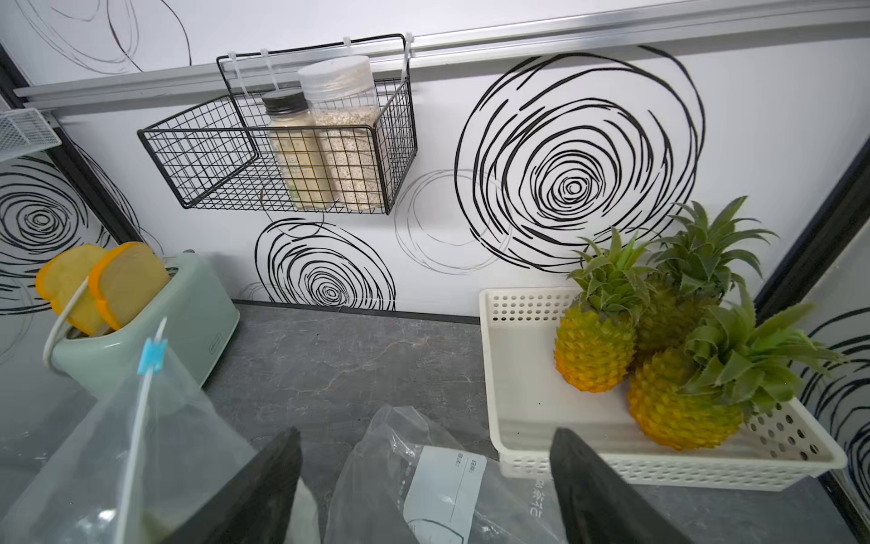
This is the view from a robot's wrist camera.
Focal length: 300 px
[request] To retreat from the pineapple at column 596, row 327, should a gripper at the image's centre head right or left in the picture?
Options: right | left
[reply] left
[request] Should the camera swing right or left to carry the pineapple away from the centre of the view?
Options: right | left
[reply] left
